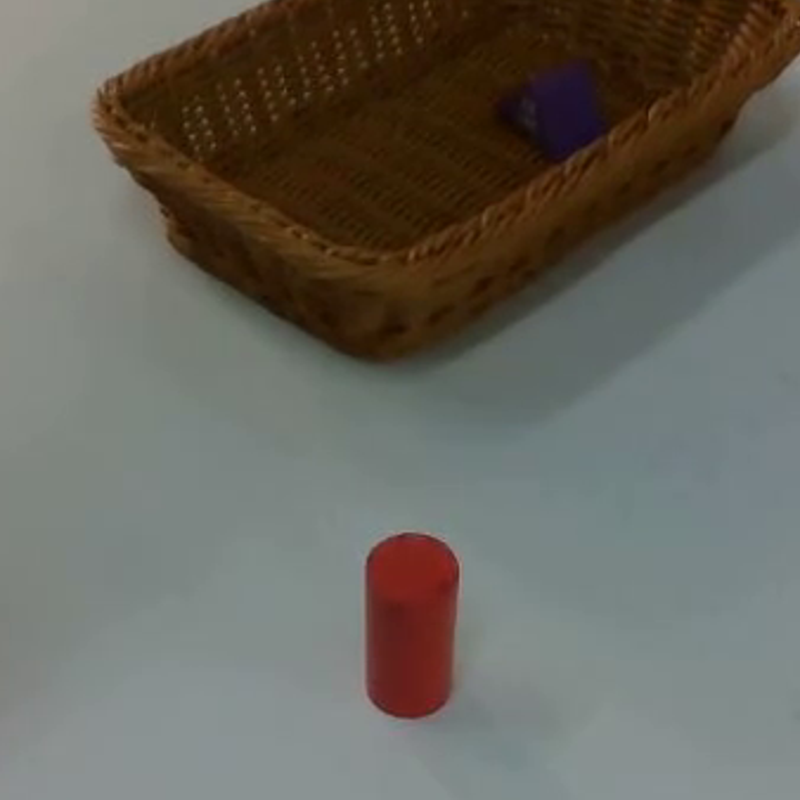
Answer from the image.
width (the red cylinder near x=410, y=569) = 2.7 centimeters
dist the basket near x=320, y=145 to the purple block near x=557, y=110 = 11.2 centimeters
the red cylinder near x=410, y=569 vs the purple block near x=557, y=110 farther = the purple block
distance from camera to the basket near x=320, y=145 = 69.3 centimeters
